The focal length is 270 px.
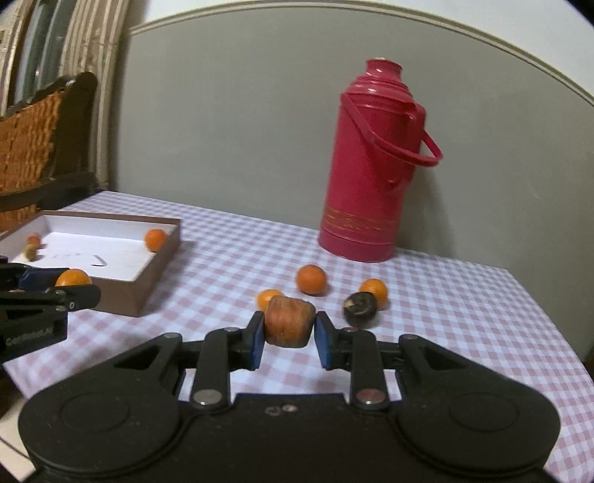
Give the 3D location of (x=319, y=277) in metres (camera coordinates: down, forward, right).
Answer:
(0.035, 0.352, 0.037)

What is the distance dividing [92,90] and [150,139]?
299 millimetres

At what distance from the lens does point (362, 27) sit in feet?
1.49

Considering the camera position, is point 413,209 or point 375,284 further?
point 413,209

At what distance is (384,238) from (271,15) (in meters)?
0.59

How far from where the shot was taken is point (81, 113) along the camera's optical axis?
595mm

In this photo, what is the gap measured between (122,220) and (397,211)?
0.49 metres

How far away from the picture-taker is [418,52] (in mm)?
442

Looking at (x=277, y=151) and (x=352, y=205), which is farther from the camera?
(x=277, y=151)

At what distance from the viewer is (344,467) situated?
0.120 ft

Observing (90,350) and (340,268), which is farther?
(340,268)

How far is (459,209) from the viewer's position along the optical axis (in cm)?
53.9

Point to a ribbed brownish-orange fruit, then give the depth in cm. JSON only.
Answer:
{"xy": [289, 327], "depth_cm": 13.1}

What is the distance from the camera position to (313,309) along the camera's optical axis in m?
0.14

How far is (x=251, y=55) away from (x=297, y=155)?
28.1 centimetres

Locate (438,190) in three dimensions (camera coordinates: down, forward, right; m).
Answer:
(-0.134, 0.539, 0.327)

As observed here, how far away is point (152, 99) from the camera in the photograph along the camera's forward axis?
64.1 centimetres

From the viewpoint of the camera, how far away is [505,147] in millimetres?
454
